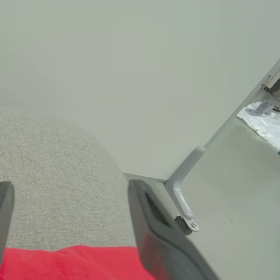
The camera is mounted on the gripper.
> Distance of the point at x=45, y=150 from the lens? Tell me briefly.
The depth is 13.9 inches.
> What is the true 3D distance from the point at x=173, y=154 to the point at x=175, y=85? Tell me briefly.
That's roughly 10.1 inches.
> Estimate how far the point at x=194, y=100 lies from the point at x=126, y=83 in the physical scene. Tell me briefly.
About 8.6 inches.
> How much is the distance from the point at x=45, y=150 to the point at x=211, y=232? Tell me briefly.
Best guess: 43.7 inches.
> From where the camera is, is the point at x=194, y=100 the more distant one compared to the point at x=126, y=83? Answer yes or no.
Yes
